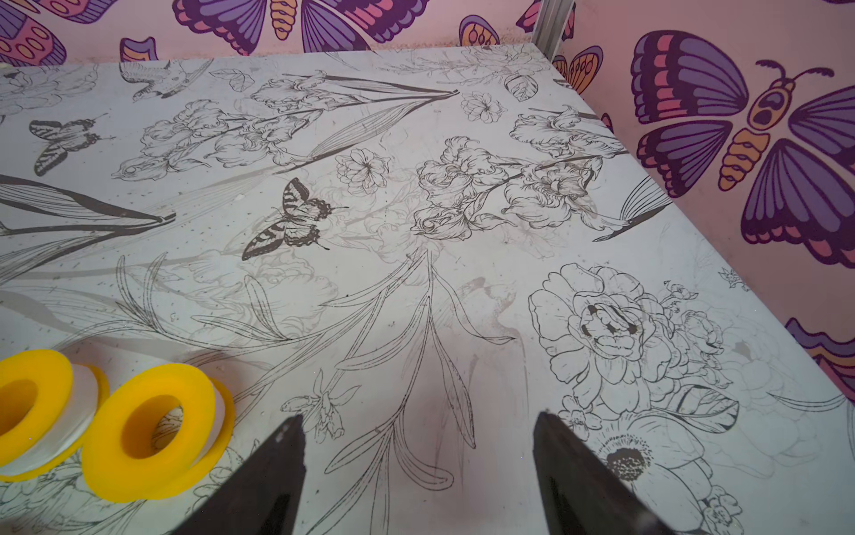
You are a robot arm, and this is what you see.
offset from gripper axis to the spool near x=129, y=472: left by 138 mm, down by 58 mm
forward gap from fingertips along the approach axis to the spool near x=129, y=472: 22 mm
